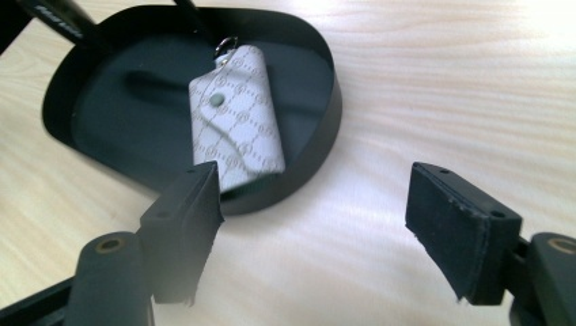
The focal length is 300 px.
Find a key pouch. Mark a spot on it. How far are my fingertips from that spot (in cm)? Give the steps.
Where the fingertips would meet: pixel (310, 179), depth: about 11.2 cm
Key pouch: pixel (235, 121), depth: about 19.2 cm
Forward = object depth - fingertip depth = 19.2 - 11.2 = 8.0 cm
Right of the fingertips: about -4.2 cm
Down from the fingertips: about -3.3 cm
Total distance = sqrt(forward^2 + right^2 + down^2) = sqrt(8.0^2 + (-4.2)^2 + (-3.3)^2) = 9.6 cm
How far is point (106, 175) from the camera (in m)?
0.251
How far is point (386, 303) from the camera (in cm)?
14.6
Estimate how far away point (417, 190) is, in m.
0.093
